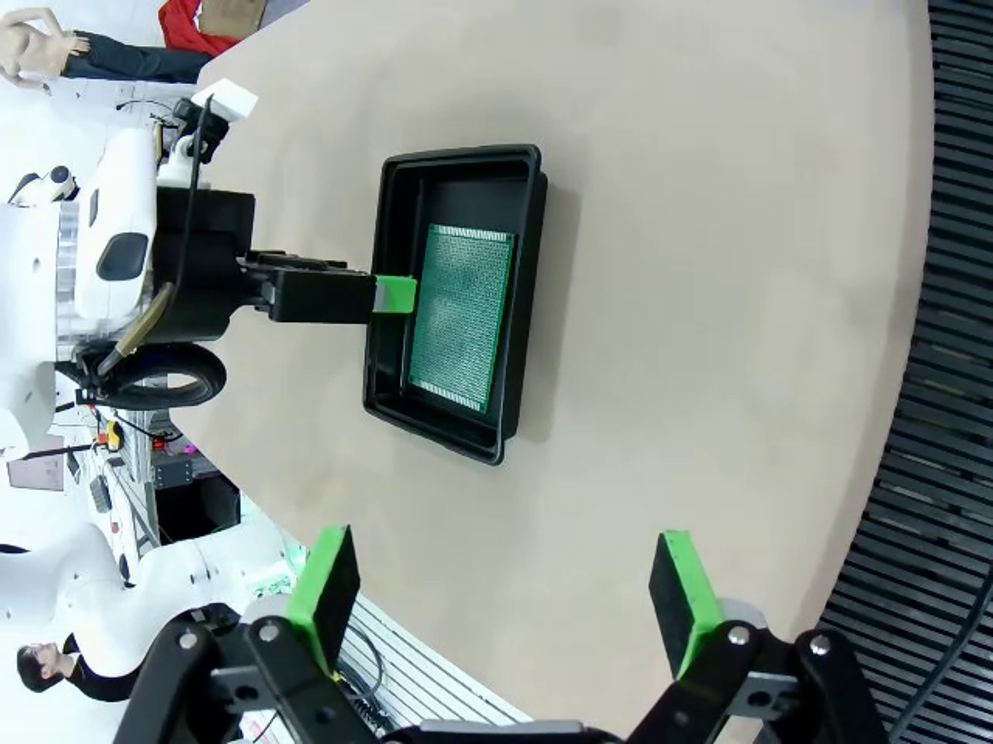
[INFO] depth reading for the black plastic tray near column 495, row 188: 13.8 inches.
